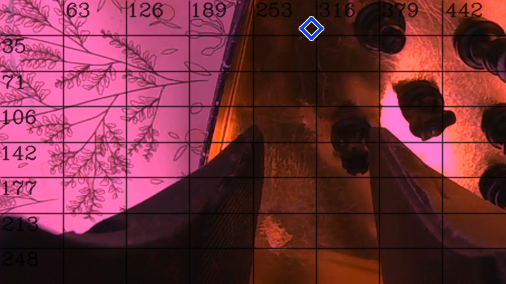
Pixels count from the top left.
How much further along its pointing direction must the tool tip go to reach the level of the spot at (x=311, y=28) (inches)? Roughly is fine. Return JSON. {"result_in": 2}
